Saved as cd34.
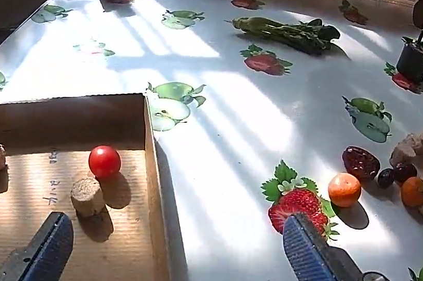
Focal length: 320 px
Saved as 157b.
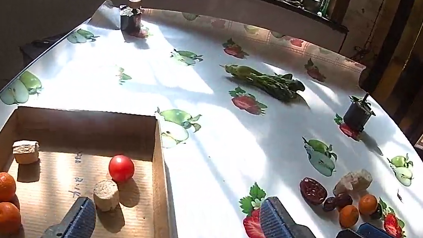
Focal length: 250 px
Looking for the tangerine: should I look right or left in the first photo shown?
right
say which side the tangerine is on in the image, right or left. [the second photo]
left
